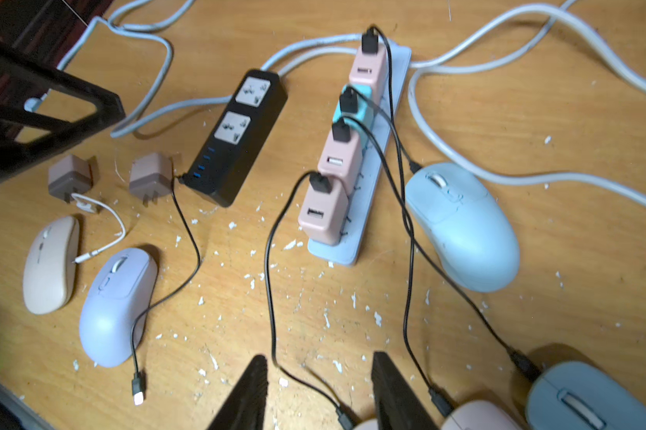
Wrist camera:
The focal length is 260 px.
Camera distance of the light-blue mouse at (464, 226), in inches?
about 8.0 in
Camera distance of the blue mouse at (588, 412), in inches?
about 6.2 in
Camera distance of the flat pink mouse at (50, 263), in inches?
about 11.8 in
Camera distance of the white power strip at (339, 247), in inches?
about 8.9 in
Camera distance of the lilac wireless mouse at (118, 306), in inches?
about 9.9 in
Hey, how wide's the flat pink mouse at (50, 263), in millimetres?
about 58 mm
